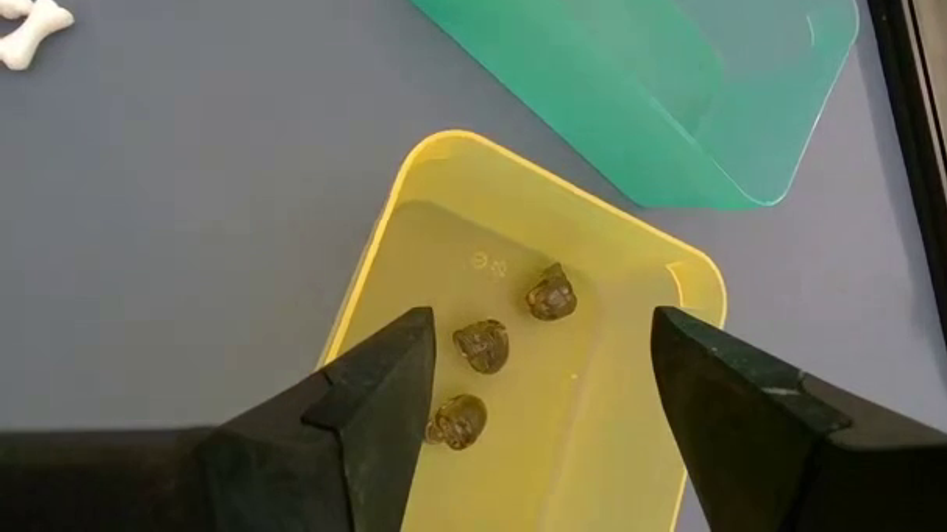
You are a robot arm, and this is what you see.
**Question:** Which way should the camera pan to push the small white bone near x=50, y=17 further from the centre of the view, right or left?
**Answer:** Right.

**Question:** If the gripper needs to retreat from the small white bone near x=50, y=17, does it go right or left from the camera's viewpoint?
**Answer:** Right.

